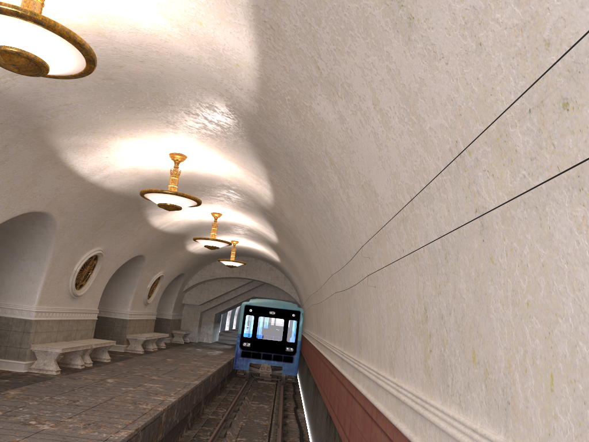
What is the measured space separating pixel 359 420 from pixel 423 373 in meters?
2.18

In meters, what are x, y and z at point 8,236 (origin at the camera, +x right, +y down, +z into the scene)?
(-5.42, 0.30, 9.69)

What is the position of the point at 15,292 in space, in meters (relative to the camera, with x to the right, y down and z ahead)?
(-5.42, 1.38, 9.90)

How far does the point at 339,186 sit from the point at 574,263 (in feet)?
10.4

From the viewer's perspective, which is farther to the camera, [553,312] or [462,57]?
[462,57]

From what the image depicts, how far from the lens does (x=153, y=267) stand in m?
16.4

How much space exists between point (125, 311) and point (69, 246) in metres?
5.88

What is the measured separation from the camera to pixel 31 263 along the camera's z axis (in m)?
9.89

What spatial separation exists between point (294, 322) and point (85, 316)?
7.15 m

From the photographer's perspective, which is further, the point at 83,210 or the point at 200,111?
the point at 83,210

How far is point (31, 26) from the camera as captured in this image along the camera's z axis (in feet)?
11.0

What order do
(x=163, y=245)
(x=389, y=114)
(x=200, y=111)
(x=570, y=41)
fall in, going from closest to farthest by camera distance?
(x=570, y=41) → (x=389, y=114) → (x=200, y=111) → (x=163, y=245)

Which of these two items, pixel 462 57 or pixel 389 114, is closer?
pixel 462 57

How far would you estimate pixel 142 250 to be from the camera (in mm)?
14286

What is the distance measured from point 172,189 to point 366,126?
594cm

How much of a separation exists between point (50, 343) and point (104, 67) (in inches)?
275

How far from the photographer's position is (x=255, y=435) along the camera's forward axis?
1160 centimetres

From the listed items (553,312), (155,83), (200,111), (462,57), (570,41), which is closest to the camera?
(570,41)

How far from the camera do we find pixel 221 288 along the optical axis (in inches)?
918

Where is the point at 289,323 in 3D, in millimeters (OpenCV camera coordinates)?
(-185, 3472, 17247)

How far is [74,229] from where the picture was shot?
10063mm

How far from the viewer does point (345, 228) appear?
4.89 m

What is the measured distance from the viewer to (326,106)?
3.52 m
